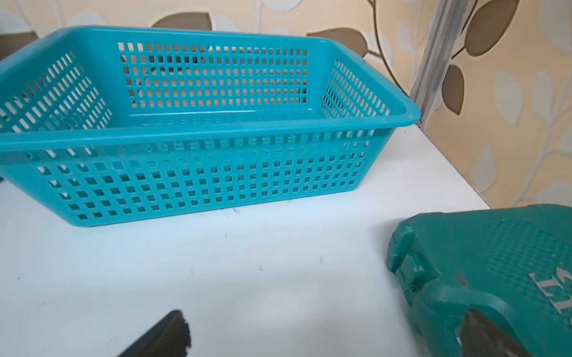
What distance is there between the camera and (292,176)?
26.5cm

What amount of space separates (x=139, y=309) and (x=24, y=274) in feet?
0.314

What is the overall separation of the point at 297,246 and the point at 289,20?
13.46 inches

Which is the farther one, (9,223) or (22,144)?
(9,223)

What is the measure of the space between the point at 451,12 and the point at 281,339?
48.0cm

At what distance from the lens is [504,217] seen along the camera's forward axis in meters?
0.213

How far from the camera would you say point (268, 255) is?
0.247 meters

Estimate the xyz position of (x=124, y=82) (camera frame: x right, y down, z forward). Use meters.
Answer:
(-0.211, -0.120, 0.389)

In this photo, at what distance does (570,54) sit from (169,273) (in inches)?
16.70

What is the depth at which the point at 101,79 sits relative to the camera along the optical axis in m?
0.372

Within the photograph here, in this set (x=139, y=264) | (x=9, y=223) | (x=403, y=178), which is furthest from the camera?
(x=403, y=178)

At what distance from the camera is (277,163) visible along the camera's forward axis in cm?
25.2

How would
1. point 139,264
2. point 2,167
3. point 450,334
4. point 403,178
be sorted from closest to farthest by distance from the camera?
point 450,334 < point 2,167 < point 139,264 < point 403,178

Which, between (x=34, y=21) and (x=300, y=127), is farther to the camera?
(x=34, y=21)

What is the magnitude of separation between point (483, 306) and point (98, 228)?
12.20 inches

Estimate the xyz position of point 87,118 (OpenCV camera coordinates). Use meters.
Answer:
(-0.221, -0.064, 0.337)

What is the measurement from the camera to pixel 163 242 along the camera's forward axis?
0.256m

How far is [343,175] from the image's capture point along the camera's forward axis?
287 millimetres

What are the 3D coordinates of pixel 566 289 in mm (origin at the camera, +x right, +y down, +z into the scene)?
(189, 70, 163)

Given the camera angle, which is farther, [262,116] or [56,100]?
[262,116]

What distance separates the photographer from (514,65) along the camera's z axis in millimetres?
300

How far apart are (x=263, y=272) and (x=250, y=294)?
0.020 m

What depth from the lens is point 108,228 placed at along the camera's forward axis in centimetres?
26.8
